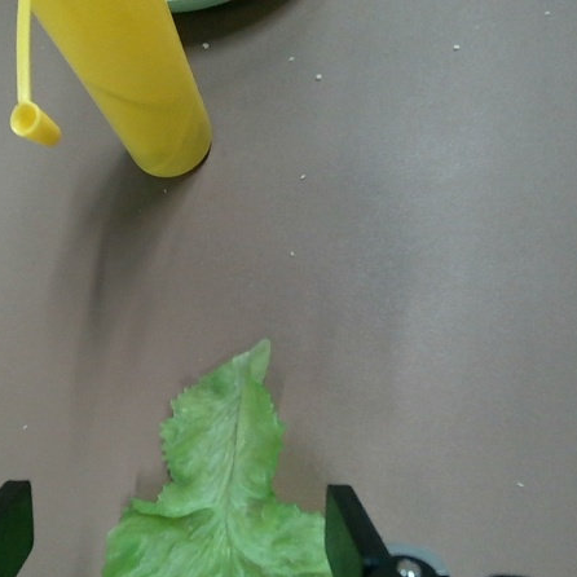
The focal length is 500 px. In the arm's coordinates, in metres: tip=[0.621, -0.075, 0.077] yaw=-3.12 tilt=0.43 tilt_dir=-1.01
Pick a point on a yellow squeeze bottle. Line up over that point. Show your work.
Yellow squeeze bottle: pixel (119, 45)
Spot straight below the gripper: (223, 479)
Offset right in the picture: about -0.017 m
Offset up in the picture: about 0.156 m
Picture right, in the arm's axes = (cos(yaw), sin(yaw)) = (cos(-3.12), sin(-3.12)) = (-1.000, -0.022)
Picture up, in the arm's axes = (-sin(yaw), cos(yaw)) = (0.022, -1.000)
Move = offset right * picture right + offset up * picture up = -0.017 * (-1.000, -0.022) + 0.156 * (0.022, -1.000) = (0.020, -0.156) m
Target = tip + move = (0.621, -0.075) + (0.020, -0.156) = (0.641, -0.231) m
Distance to move = sqrt(0.020^2 + (-0.156)^2) = 0.157 m
Lined up already (within 0.02 m)? 0.157 >= 0.02, so no
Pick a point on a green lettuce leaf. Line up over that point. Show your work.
Green lettuce leaf: pixel (217, 550)
Spot straight below the gripper: (223, 479)
Offset right in the picture: about -0.003 m
Offset up in the picture: about -0.030 m
Picture right, in the arm's axes = (cos(yaw), sin(yaw)) = (cos(-3.12), sin(-3.12)) = (-1.000, -0.022)
Picture up, in the arm's axes = (-sin(yaw), cos(yaw)) = (0.022, -1.000)
Move = offset right * picture right + offset up * picture up = -0.003 * (-1.000, -0.022) + (-0.030) * (0.022, -1.000) = (0.002, 0.030) m
Target = tip + move = (0.621, -0.075) + (0.002, 0.030) = (0.623, -0.045) m
Distance to move = sqrt(0.002^2 + 0.030^2) = 0.030 m
Lined up already (within 0.02 m)? 0.030 >= 0.02, so no
